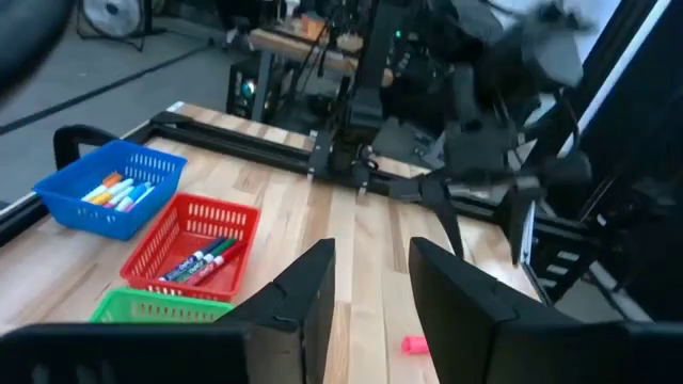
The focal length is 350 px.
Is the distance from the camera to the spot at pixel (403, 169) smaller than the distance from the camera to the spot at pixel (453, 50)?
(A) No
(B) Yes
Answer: A
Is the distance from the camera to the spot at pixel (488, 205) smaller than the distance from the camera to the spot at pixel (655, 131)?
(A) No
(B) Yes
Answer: B
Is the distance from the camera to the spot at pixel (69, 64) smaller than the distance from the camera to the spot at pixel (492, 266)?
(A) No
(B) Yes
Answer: A
